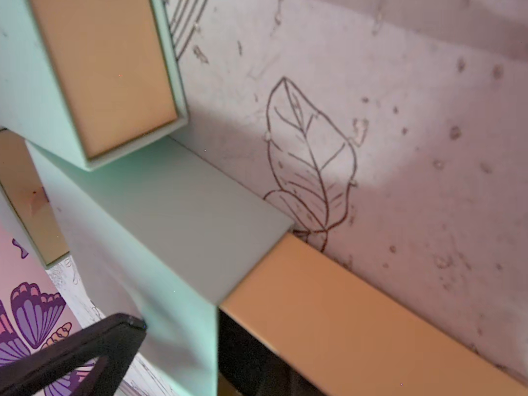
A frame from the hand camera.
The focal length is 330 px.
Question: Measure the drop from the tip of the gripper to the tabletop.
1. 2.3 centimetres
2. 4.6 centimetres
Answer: 1. 2.3 centimetres

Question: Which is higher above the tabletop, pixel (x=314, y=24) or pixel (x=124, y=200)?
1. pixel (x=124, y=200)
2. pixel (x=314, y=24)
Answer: 1. pixel (x=124, y=200)

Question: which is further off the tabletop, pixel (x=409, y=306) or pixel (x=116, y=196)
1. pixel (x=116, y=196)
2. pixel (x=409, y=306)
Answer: 1. pixel (x=116, y=196)

